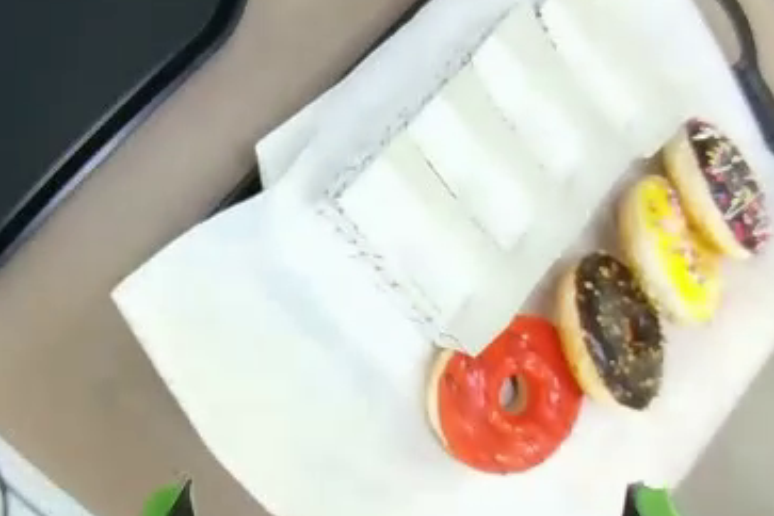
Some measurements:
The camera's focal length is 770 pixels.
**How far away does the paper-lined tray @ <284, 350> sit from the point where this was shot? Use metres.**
The camera is 0.387 m from the paper-lined tray @ <284, 350>.

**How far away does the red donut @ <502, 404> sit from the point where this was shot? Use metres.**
The camera is 0.420 m from the red donut @ <502, 404>.

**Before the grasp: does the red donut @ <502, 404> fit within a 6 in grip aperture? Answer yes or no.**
yes

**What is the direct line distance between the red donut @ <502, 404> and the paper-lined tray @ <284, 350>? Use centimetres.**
It comes to 12.4 cm.

